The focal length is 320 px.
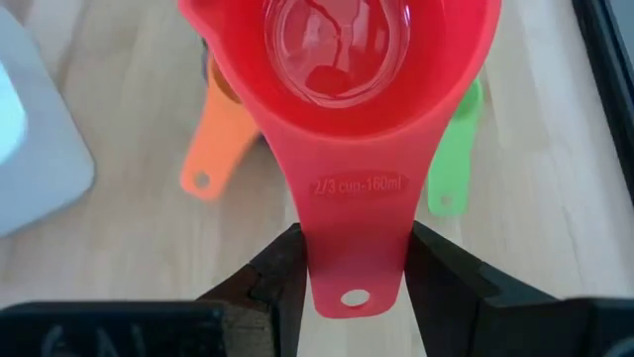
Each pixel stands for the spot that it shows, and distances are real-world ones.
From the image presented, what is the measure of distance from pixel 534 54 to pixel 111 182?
0.400m

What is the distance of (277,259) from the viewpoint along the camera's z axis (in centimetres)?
7.6

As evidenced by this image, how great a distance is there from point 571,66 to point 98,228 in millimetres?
443

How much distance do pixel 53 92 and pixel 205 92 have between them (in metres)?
0.112

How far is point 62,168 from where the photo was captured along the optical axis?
20.6 cm

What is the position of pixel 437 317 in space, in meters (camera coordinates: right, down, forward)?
(0.028, 0.032, 0.075)

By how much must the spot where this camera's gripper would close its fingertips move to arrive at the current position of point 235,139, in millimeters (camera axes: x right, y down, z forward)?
(-64, -45, 97)

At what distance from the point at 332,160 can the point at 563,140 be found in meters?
0.299

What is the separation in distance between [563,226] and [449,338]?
0.258m

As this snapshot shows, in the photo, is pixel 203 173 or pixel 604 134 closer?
pixel 203 173

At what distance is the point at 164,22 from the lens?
0.291 meters

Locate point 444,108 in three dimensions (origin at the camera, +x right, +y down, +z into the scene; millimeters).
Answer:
(33, -19, 83)

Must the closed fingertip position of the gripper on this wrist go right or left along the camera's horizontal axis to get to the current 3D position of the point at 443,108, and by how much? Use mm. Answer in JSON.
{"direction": "right", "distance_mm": 22}

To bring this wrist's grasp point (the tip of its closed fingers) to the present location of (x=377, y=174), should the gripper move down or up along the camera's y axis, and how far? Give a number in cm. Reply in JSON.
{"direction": "up", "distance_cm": 2.0}

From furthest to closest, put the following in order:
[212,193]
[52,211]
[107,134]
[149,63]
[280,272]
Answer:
1. [149,63]
2. [107,134]
3. [52,211]
4. [212,193]
5. [280,272]

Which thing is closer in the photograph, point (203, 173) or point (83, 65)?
point (203, 173)

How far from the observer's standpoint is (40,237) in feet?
0.738

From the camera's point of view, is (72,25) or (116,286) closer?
(116,286)

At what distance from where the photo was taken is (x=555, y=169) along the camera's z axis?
0.278 m

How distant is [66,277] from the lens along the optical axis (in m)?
0.219

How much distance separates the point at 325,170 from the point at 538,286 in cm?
24.5

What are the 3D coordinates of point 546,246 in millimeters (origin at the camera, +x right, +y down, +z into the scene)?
(183, 52, 255)

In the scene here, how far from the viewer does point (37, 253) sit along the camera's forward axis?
22.2 centimetres

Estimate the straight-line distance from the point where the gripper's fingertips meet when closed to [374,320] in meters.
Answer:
0.146

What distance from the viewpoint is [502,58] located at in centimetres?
31.3

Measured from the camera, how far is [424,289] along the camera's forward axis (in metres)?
0.081

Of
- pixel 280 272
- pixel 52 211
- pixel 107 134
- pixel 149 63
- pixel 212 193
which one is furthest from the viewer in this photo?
pixel 149 63
